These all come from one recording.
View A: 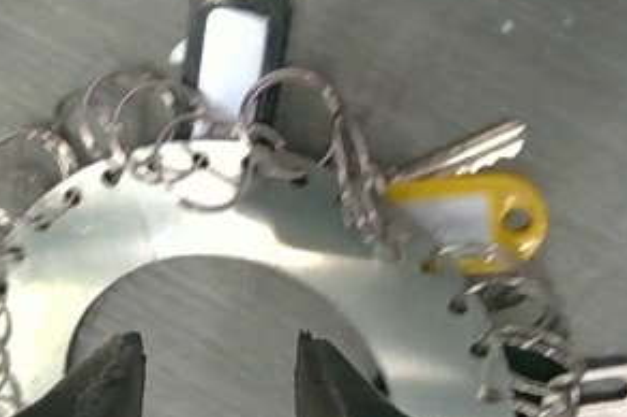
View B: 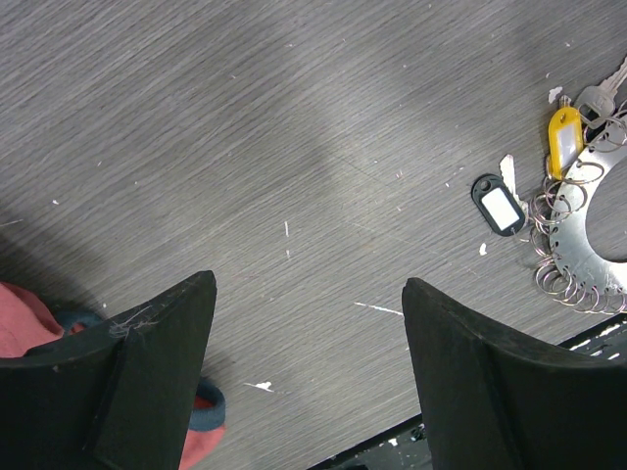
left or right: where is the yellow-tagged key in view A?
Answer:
Right.
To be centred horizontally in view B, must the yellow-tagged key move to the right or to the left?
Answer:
Left.
